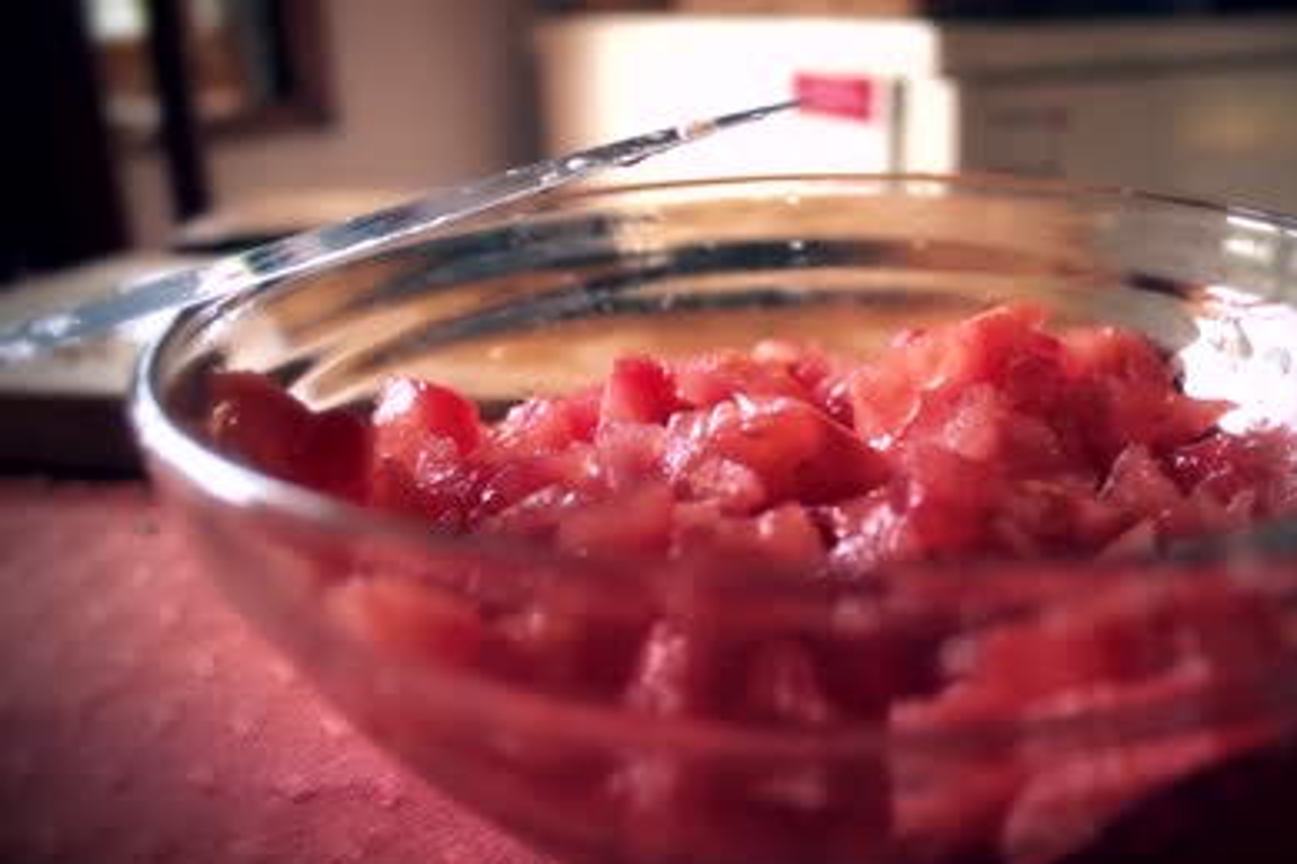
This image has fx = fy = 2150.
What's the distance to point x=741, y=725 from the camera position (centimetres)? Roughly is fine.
19 cm
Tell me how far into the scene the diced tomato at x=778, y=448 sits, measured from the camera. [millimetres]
241 mm
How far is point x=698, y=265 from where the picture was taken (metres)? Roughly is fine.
0.31 m
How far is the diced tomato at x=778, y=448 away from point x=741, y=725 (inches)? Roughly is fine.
2 in
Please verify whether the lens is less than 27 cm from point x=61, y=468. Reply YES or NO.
NO
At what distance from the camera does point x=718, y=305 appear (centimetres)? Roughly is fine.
31 cm
